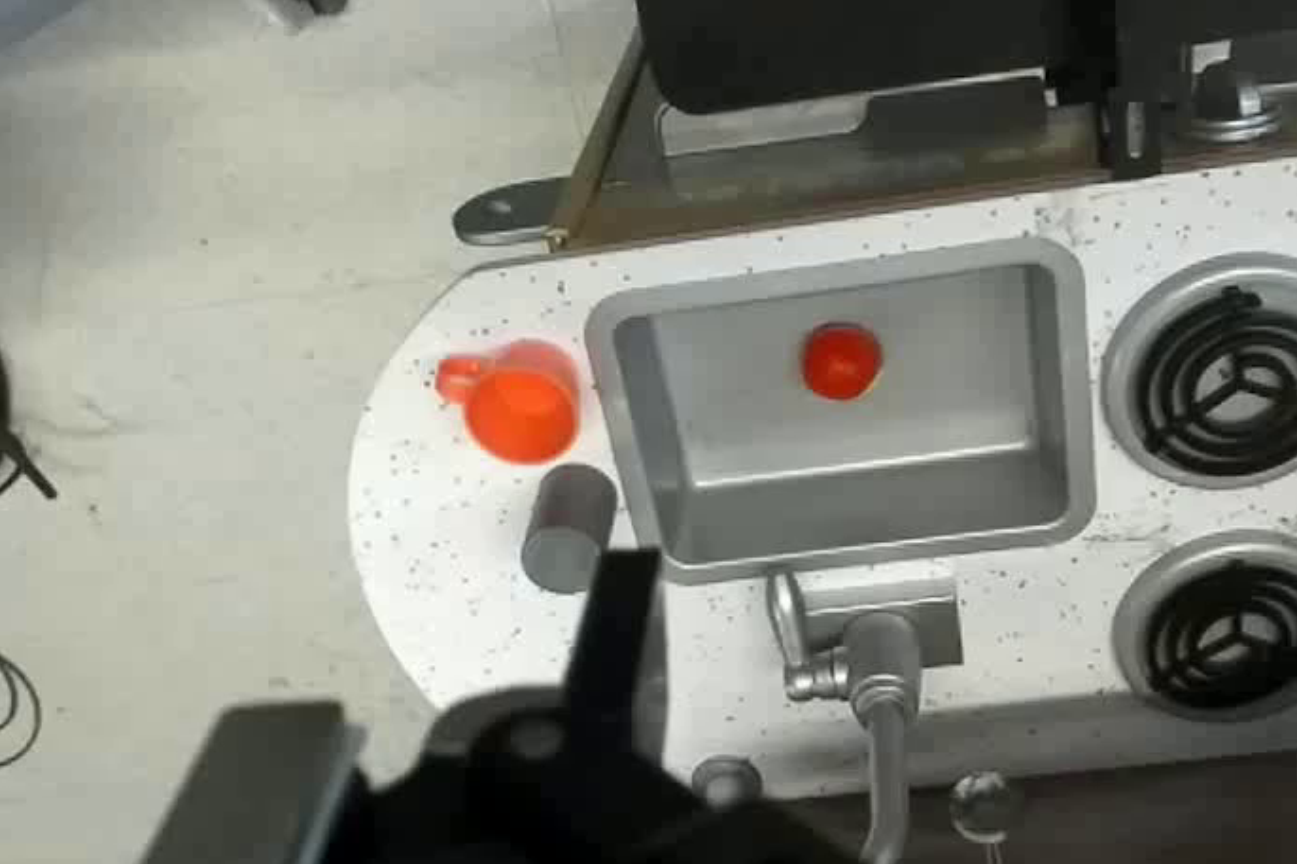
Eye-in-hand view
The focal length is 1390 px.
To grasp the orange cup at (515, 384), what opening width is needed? About 2.7 in across.
